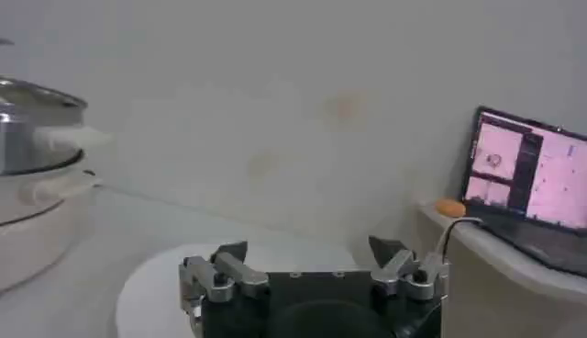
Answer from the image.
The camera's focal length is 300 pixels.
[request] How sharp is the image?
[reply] Slightly blurry and soft
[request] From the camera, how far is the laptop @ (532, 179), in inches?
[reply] I'd say 27.8 inches.
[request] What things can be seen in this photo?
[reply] A pot with a lid, a laptop, a small orange-brown object, a round white surface and a gripper are in view against a pale wall.
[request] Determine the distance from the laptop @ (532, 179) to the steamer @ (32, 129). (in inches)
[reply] Around 36.8 inches.
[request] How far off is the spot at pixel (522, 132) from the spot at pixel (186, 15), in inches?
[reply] Just about 31.8 inches.
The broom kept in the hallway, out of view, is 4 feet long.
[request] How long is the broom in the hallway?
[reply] The broom in the hallway is 4 feet long.
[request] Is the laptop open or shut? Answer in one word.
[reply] Open
